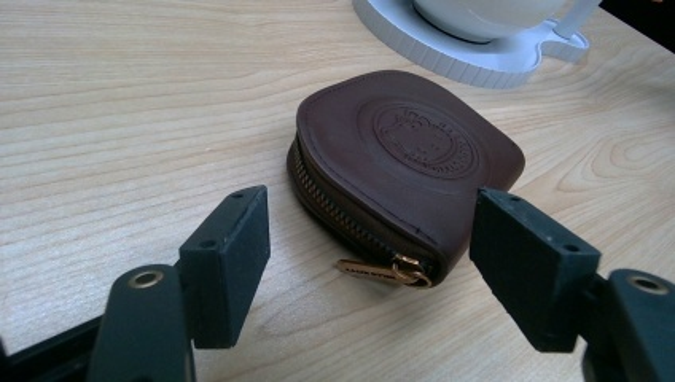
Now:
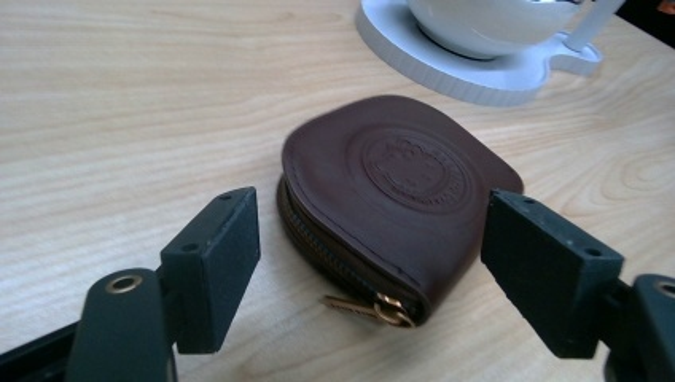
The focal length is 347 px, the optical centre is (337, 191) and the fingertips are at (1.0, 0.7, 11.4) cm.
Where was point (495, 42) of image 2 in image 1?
[492, 24]
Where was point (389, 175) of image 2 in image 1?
[400, 144]
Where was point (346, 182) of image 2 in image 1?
[360, 148]
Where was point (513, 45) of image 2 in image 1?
[508, 28]
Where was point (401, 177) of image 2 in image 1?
[412, 145]
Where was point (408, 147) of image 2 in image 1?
[416, 118]
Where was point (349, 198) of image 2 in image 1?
[364, 163]
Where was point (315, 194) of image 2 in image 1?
[331, 158]
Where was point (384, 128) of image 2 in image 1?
[392, 100]
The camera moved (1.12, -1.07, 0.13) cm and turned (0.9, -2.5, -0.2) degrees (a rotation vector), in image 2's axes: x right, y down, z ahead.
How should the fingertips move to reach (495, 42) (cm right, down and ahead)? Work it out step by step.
In image 1: (492, 24)
Lens distortion: small
Without the rotation = (492, 24) rotated by (-0.9, 2.5, 0.2) degrees = (510, 28)
Parallax in x = 510 - 495 = 15 px
Pixels from centre = 510 - 337 = 173 px
Depth = (focal length × move right - pixels from centre × move ahead) / parallax = (347 × 1.12 - 173 × 0.13) / 15 = (388.64 - 22.49) / 15 = 366.15 / 15 = 24.4 cm
Right of the camera ≈ 11.2 cm
Down from the camera ≈ -10.6 cm
Offset = (right, down, depth) - fingertips = (11.2, -10.6, 24.4) - (1.0, 0.7, 11.4) = (10.2, -11.3, 13.0) cm
If I closed now, would that point be between the fingertips? no
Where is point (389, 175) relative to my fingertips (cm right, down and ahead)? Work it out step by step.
In image 1: (400, 144)
Lens distortion: small
Without the rotation = (400, 144) rotated by (-0.9, 2.5, 0.2) degrees = (416, 149)
Parallax in x = 416 - 389 = 27 px
Pixels from centre = 416 - 337 = 79 px
Depth = (focal length × move right - pixels from centre × move ahead) / parallax = (347 × 1.12 - 79 × 0.13) / 27 = (388.64 - 10.27) / 27 = 378.37 / 27 = 14.0 cm
Right of the camera = (x - centre x) × depth / focal length = (389 - 337) × 14.0 / 347 = 2.1 cm
Down from the camera = (y - centre y) × depth / focal length = (175 - 191) × 14.0 / 347 = -0.6 cm
Offset = (right, down, depth) - fingertips = (2.1, -0.6, 14.0) - (1.0, 0.7, 11.4) = (1.1, -1.3, 2.6) cm
If I closed now, would that point be between the fingertips? no
